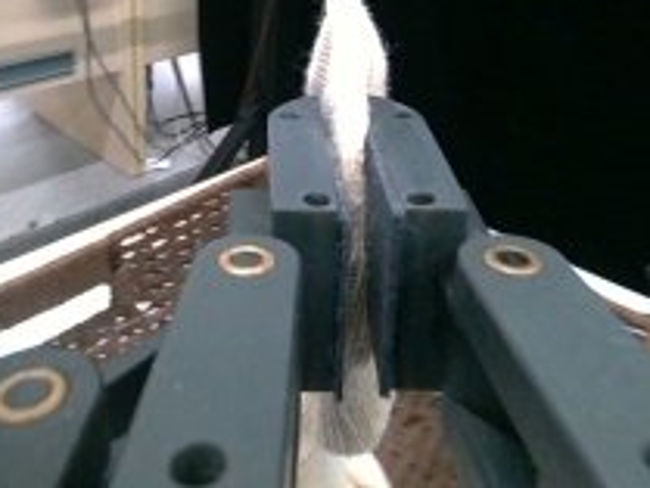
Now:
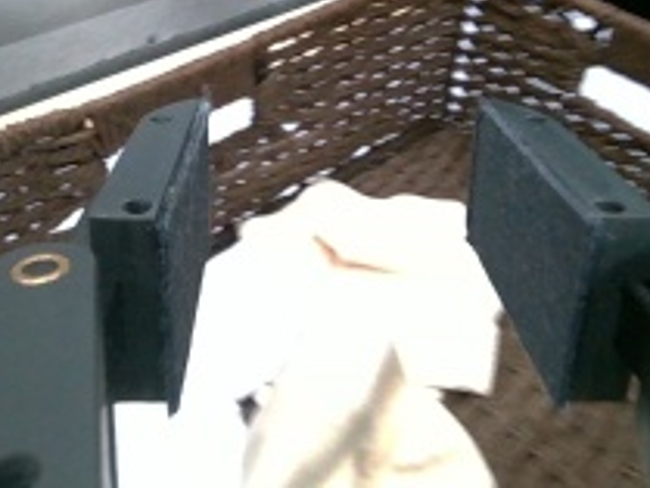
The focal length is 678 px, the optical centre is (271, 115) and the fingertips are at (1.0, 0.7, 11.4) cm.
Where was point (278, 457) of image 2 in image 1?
out of view
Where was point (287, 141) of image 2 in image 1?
[141, 318]
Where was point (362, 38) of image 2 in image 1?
[200, 229]
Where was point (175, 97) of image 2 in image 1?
[43, 288]
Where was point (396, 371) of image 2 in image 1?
out of view
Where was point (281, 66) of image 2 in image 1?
[133, 257]
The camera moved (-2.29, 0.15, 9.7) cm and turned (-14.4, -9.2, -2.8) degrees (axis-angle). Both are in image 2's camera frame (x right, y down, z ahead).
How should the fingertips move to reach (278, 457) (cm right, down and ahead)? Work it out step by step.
Match in image 1: out of view, so can't triangulate
Depth by eye: about 21.7 cm
Right of the camera = (x - centre x) * depth / focal length = (278 - 271) * 21.7 / 678 = 0.2 cm
Down from the camera = (y - centre y) * depth / focal length = (457 - 115) * 21.7 / 678 = 10.9 cm
Offset = (right, down, depth) - fingertips = (0.2, 10.9, 21.7) - (1.0, 0.7, 11.4) = (-0.8, 10.2, 10.3) cm
Would the fingertips close on that exact spot? no
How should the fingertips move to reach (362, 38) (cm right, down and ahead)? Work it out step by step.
Match in image 1: (200, 229)
Lens distortion: small
Corrected for the turn = (200, 229) rotated by (14.4, 9.2, 2.8) degrees = (309, 56)
Shift in x = 309 - 362 = -53 px
Pixels from centre = 309 - 271 = 38 px
Depth = (focal length * move right - pixels from centre * move ahead) / shift = (678 * (-2.29) - 38 * 9.7) / (-53) = (-1552.62 - 368.6) / (-53) = -1921.22 / (-53) = 36.2 cm
Right of the camera = (x - centre x) * depth / focal length = (362 - 271) * 36.2 / 678 = 4.9 cm
Down from the camera = (y - centre y) * depth / focal length = (38 - 115) * 36.2 / 678 = -4.1 cm
Offset = (right, down, depth) - fingertips = (4.9, -4.1, 36.2) - (1.0, 0.7, 11.4) = (3.9, -4.8, 24.8) cm
Would the fingertips close on that exact spot? no
